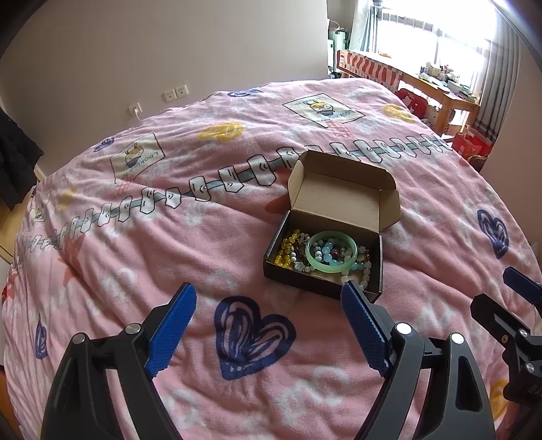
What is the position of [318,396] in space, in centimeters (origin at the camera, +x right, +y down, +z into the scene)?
(5.7, 20.7, 18.1)

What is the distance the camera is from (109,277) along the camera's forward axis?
0.28 metres

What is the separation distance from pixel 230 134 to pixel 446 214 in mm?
481

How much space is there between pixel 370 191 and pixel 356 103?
412mm

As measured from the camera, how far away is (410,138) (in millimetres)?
452

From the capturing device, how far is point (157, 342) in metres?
0.07

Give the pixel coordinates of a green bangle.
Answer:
(333, 251)

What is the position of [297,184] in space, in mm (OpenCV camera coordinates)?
(42, -57, 333)

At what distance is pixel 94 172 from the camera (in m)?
0.51

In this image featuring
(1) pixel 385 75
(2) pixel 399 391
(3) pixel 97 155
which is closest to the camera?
(2) pixel 399 391

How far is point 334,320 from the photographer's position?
0.770 ft

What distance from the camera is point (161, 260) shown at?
29.8 cm

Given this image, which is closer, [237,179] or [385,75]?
[237,179]

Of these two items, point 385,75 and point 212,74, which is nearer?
point 385,75

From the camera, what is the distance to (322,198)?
1.085ft

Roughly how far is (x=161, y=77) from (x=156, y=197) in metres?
1.37

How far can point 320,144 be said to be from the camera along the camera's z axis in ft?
1.39

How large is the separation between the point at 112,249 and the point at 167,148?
296mm
